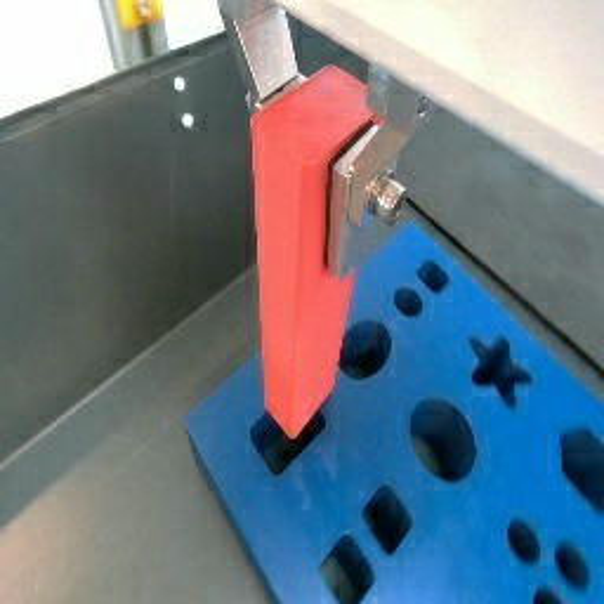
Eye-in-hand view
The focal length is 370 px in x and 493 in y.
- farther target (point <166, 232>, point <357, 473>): Point <166, 232>
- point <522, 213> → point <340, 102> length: 31.4 cm
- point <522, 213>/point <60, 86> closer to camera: Point <60, 86>
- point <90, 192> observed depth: 23.5 cm
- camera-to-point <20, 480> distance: 24.9 cm
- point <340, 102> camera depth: 11.9 cm
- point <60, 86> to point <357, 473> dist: 29.1 cm
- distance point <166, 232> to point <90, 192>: 5.9 cm
